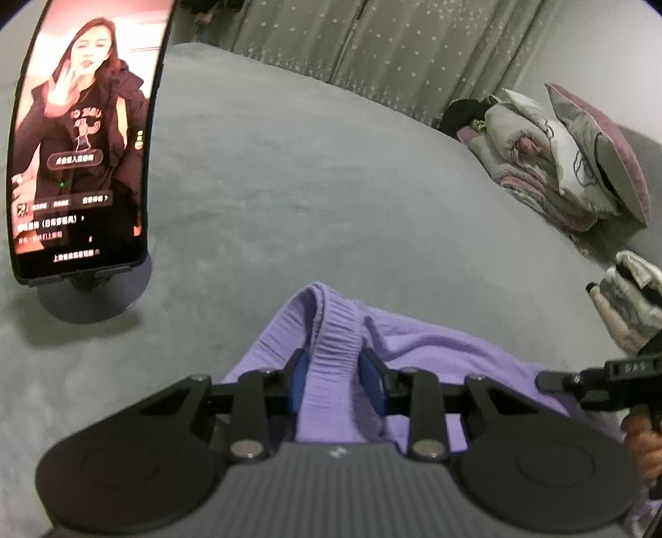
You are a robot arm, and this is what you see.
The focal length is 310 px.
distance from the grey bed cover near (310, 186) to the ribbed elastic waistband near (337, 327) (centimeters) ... 22.8
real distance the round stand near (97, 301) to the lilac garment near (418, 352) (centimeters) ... 20.8
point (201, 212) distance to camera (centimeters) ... 23.5
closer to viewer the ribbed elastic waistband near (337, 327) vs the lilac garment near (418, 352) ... ribbed elastic waistband
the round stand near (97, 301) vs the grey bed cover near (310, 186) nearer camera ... round stand
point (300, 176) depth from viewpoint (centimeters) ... 35.0
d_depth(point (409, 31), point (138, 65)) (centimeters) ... 165.9
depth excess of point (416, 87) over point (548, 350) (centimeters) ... 178.5
